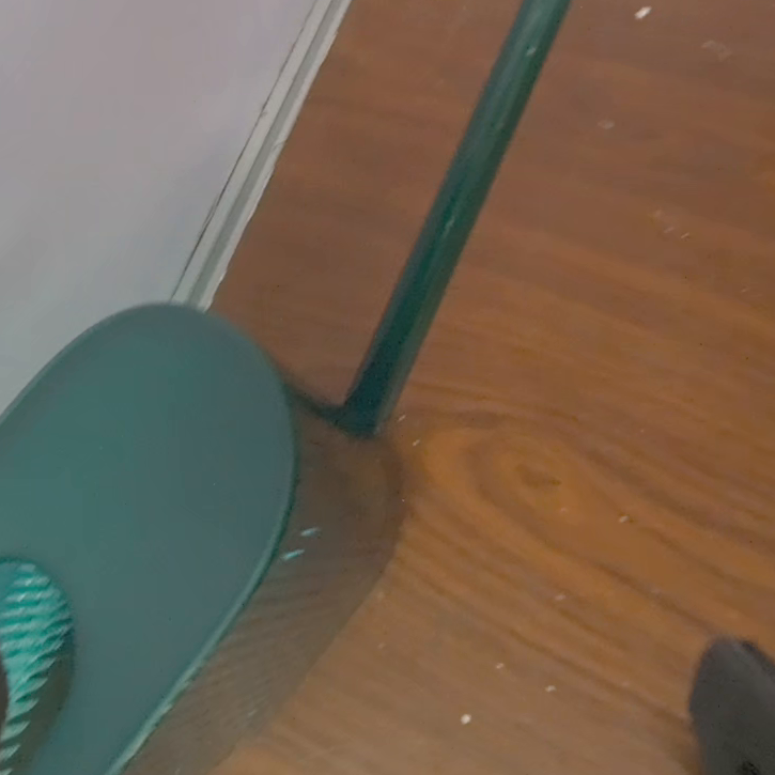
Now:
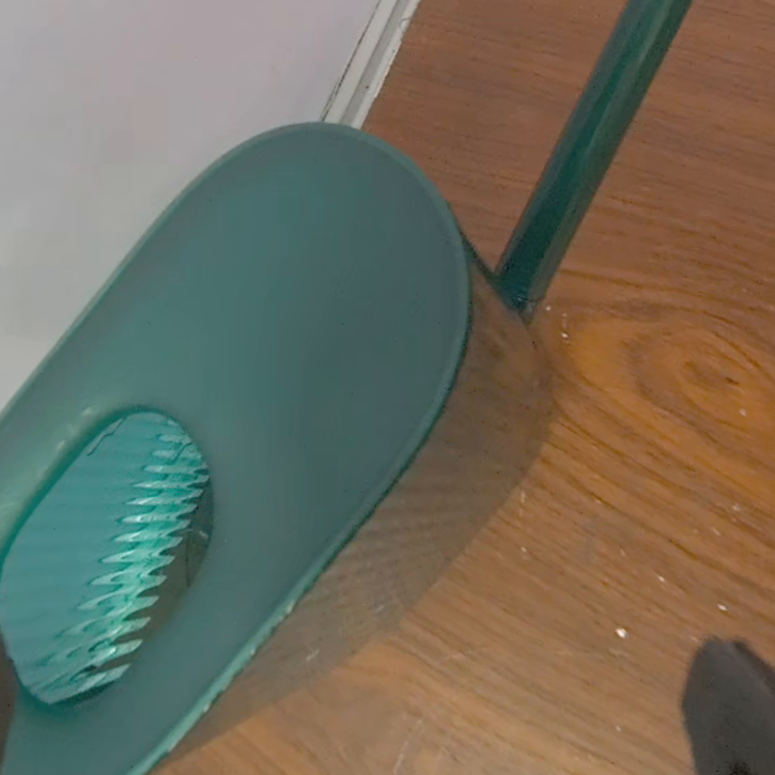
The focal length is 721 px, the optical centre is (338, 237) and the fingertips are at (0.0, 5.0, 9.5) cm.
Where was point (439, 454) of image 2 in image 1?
[291, 575]
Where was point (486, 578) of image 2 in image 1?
[348, 675]
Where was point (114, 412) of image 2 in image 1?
out of view
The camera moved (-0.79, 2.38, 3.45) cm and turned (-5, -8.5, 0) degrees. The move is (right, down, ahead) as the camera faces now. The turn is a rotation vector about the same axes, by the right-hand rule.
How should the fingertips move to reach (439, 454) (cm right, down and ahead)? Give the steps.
In image 1: (291, 575)
Lens distortion: small, but non-square pixels can throw off triangulation
Estimated depth ≈ 14.6 cm
Right of the camera ≈ 2.0 cm
Down from the camera ≈ 4.1 cm
From the fingertips = (right, down, depth) - fingertips = (2.0, 4.1, 14.6) - (0.0, 5.0, 9.5) = (2.0, -0.9, 5.1) cm
Between the fingers? no
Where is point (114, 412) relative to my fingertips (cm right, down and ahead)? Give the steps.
In image 1: out of view, so can't triangulate
Estimated depth ≈ 16.7 cm
Right of the camera ≈ -5.2 cm
Down from the camera ≈ 3.8 cm
From the fingertips = (right, down, depth) - fingertips = (-5.2, 3.8, 16.7) - (0.0, 5.0, 9.5) = (-5.2, -1.2, 7.2) cm
Between the fingers? no
